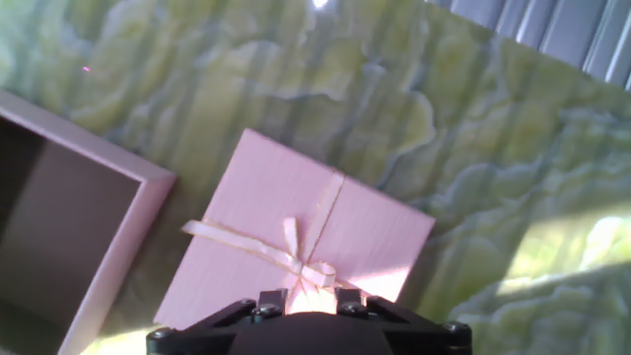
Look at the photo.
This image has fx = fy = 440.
estimated depth of the point at x=163, y=186: 315 millimeters
the point at x=85, y=208 z distance from camera: 333 millimeters
the point at x=118, y=110 depth from viewpoint: 332 millimeters
the point at x=17, y=296 depth estimate: 333 millimeters
